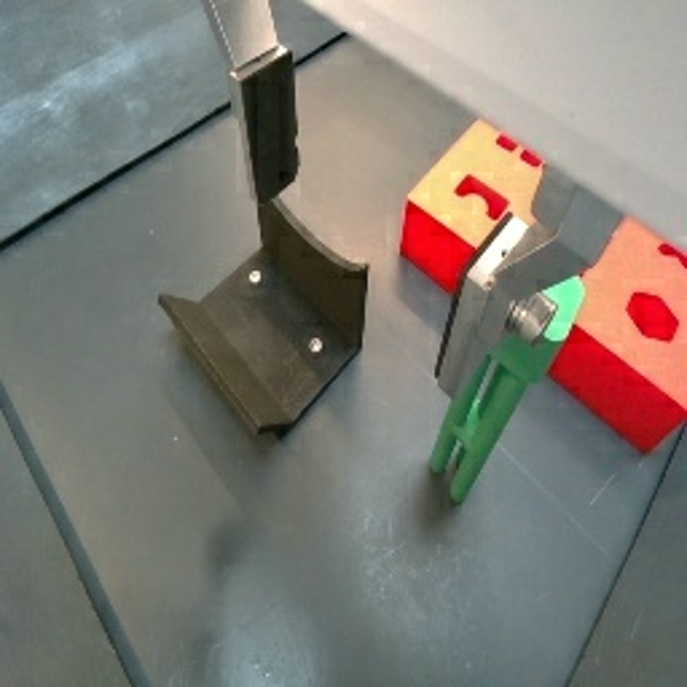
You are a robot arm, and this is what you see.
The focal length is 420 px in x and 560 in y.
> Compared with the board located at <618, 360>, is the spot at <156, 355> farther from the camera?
Yes
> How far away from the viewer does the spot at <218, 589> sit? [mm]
263
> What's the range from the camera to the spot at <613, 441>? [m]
0.310
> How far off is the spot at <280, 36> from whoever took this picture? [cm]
51.4
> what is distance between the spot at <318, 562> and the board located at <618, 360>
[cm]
22.8
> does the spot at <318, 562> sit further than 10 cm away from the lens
Yes
